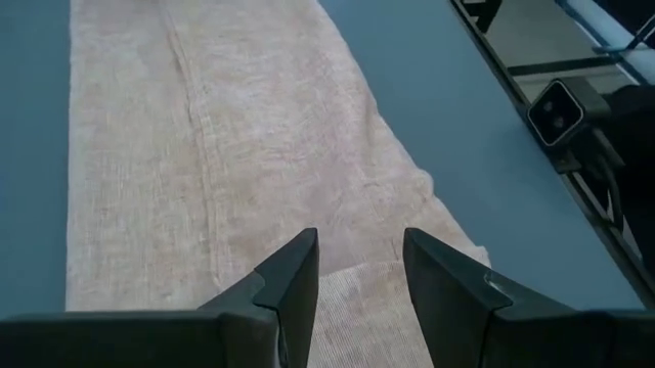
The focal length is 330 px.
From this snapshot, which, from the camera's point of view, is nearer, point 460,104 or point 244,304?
point 244,304

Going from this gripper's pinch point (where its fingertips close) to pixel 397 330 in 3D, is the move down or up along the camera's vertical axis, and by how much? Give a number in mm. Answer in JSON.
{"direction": "down", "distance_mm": 71}

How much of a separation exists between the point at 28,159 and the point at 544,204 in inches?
16.58

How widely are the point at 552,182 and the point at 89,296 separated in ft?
1.19

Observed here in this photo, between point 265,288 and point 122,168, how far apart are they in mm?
256

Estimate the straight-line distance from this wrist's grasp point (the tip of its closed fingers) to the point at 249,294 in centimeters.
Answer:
5.2

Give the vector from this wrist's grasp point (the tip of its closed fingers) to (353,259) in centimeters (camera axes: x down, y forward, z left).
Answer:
(3.2, 12.5, -0.6)

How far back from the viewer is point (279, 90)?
1.064 ft

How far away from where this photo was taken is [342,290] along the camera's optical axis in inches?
8.50

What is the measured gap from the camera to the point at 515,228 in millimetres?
257

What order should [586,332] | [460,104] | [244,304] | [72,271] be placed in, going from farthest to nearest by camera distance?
1. [460,104]
2. [72,271]
3. [244,304]
4. [586,332]

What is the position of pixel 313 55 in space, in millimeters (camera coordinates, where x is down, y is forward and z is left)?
(-142, 356, 18)

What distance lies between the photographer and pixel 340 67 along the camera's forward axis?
0.35 meters

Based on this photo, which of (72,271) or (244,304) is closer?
(244,304)

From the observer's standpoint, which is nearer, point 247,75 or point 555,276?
point 555,276

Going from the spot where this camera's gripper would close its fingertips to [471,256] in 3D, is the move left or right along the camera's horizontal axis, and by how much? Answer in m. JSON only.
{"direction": "right", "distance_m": 0.093}

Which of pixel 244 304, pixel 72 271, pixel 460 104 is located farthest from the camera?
pixel 460 104

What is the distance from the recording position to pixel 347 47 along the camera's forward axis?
1.205 feet

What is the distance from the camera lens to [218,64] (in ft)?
1.11

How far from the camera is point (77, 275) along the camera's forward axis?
8.60 inches

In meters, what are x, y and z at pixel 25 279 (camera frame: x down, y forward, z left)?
(0.060, 0.214, 0.199)

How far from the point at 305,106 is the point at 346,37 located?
0.12 meters

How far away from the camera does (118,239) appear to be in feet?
0.77

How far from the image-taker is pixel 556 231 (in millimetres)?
257

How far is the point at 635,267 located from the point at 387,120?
221mm

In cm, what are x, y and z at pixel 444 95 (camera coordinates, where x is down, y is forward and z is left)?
(-9.3, 33.4, -11.6)

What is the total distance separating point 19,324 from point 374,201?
238 mm
